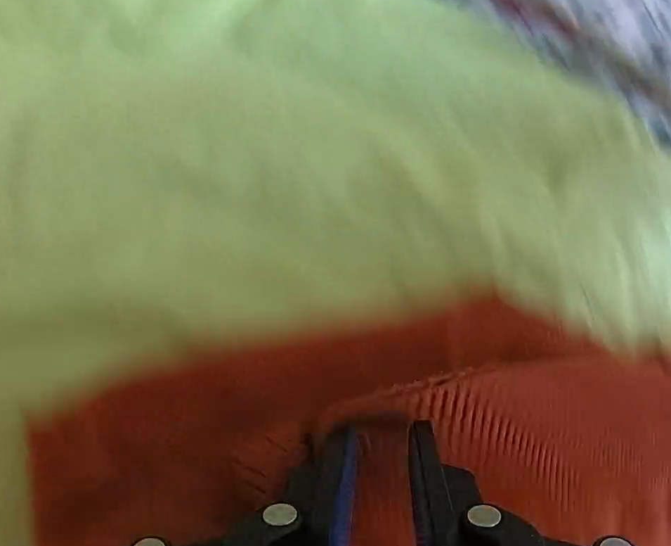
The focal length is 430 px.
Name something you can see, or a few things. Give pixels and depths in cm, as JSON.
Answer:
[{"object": "lime-green cloth", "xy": [179, 129], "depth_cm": 13.6}]

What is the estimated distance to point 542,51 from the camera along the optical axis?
16.1 centimetres

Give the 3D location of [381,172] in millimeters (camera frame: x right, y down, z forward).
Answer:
(16, -36, 152)

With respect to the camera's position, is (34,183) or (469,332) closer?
(34,183)

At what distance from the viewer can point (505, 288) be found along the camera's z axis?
165mm

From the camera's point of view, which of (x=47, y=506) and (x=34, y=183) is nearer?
(x=47, y=506)

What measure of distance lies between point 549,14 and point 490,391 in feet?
0.51

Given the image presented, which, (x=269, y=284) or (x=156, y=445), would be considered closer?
(x=156, y=445)

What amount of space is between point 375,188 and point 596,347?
5.07 inches

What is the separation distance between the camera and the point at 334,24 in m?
0.14

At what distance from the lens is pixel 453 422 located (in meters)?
0.13

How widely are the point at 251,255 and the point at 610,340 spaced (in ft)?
0.57

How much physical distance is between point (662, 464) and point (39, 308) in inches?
10.76

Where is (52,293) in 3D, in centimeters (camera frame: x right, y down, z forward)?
(-9.2, 0.4, 11.8)

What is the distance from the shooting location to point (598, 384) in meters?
0.16

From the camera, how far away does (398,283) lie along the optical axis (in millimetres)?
154

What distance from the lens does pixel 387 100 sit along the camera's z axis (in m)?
0.15

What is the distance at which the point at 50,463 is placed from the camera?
0.10 m
